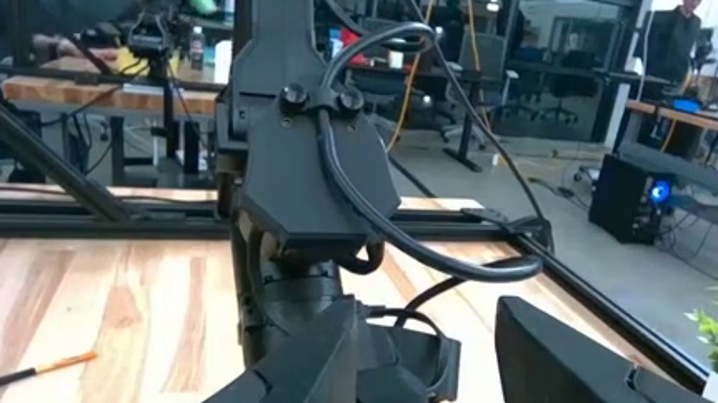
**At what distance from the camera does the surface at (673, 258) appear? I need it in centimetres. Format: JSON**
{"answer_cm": 313}

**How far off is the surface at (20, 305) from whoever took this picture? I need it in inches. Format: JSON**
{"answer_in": 19}

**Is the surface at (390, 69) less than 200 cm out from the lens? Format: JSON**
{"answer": false}

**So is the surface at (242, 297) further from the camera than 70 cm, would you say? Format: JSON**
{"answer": false}

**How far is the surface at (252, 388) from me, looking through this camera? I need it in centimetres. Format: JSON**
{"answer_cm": 7}

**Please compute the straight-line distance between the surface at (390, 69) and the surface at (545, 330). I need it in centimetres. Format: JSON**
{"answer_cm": 415}

